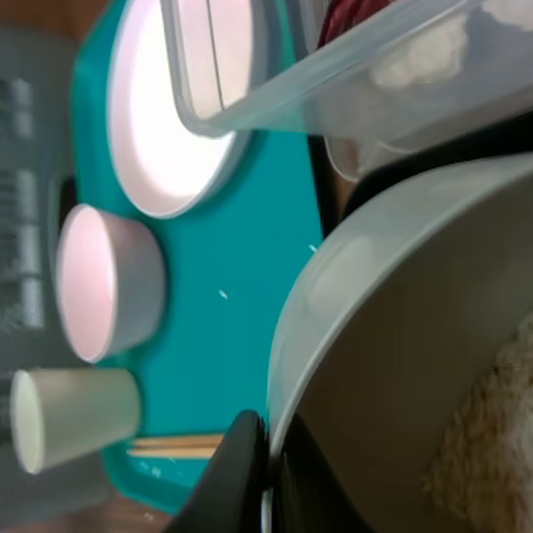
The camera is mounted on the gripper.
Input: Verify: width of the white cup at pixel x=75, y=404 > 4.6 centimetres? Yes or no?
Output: yes
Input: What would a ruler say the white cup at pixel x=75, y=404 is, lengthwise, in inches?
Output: 3.9 inches
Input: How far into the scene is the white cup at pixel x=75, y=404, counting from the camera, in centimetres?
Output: 36.5 centimetres
